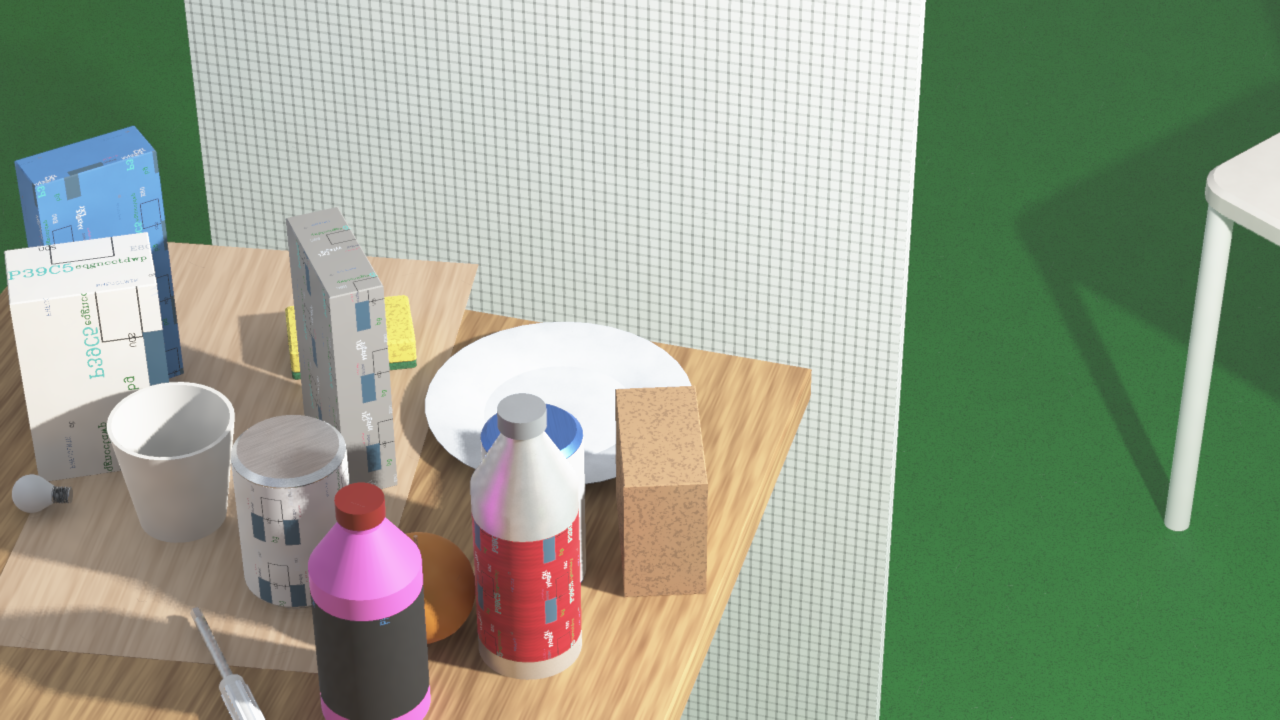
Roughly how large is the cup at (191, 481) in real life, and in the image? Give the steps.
Real span ≈ 10.7 cm
Edges: (158, 385), (210, 533)
Span in the image = √((210 - 158)² + (533 - 385)²) = 157 px
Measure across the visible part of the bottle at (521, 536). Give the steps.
Real span ≈ 6.6 cm
Edges: (473, 538), (579, 534)
Span in the image = √((579 - 473)² + (538 - 534)²) = 106 px
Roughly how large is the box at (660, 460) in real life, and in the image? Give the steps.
Real span ≈ 13.9 cm
Edges: (657, 387), (666, 594)
Span in the image = √((666 - 657)² + (594 - 387)²) = 207 px
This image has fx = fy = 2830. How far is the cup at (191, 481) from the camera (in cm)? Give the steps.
Depth = focal length × real span / span in the image = 2830 × 10.7 / 157 = 192.9 cm
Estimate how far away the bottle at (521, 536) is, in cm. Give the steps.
Depth = focal length × real span / span in the image = 2830 × 6.6 / 106 = 176.2 cm
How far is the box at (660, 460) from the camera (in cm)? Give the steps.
Depth = focal length × real span / span in the image = 2830 × 13.9 / 207 = 190.0 cm
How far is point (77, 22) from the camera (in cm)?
410.4
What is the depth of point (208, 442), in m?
1.933
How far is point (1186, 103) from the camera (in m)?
3.913
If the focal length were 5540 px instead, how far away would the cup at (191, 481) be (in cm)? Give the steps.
Depth = focal length × real span / span in the image = 5540 × 10.7 / 157 = 377.6 cm
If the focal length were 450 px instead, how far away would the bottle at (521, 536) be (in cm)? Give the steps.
Depth = focal length × real span / span in the image = 450 × 6.6 / 106 = 28.0 cm
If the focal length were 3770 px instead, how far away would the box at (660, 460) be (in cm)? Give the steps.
Depth = focal length × real span / span in the image = 3770 × 13.9 / 207 = 253.2 cm
